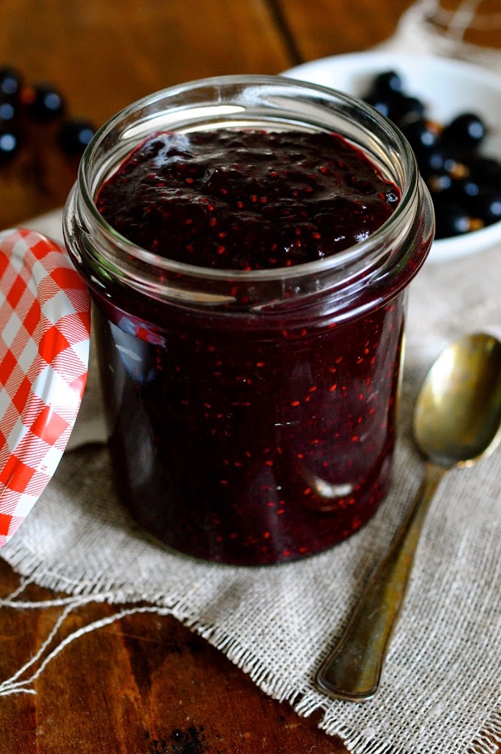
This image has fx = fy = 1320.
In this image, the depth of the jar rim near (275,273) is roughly twenty-seven centimetres.
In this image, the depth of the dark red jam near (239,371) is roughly twenty-eight centimetres.
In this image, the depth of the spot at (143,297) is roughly twenty-eight centimetres.
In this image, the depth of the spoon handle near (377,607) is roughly thirty-two centimetres.
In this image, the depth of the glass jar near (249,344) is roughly twenty-eight centimetres.
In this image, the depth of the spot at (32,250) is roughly thirty-two centimetres.
